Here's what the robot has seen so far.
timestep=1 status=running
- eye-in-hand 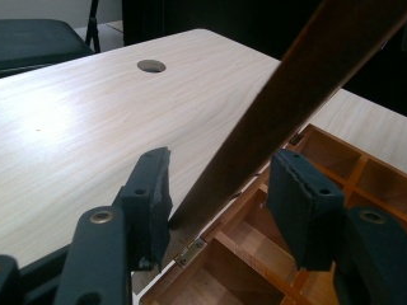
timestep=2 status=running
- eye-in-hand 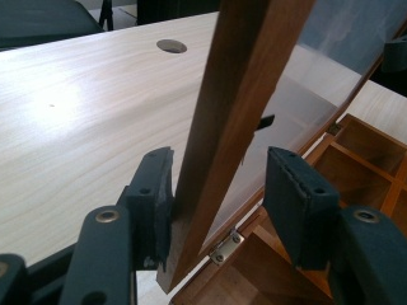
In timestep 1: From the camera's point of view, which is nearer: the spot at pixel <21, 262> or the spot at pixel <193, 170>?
the spot at pixel <21, 262>

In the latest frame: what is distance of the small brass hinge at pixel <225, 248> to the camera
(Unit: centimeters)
15.6 cm

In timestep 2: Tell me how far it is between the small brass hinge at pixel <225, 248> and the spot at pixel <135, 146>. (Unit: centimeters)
15.1 cm

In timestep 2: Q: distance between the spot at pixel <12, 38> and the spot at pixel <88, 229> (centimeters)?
99.5 cm

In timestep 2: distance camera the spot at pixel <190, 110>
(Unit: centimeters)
33.2 cm

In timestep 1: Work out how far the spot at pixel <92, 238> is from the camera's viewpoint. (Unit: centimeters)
6.0 cm

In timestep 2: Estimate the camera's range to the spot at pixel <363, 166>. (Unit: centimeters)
24.0 cm

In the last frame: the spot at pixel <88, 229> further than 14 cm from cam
no

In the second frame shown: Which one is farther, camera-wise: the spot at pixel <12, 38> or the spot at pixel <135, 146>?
the spot at pixel <12, 38>

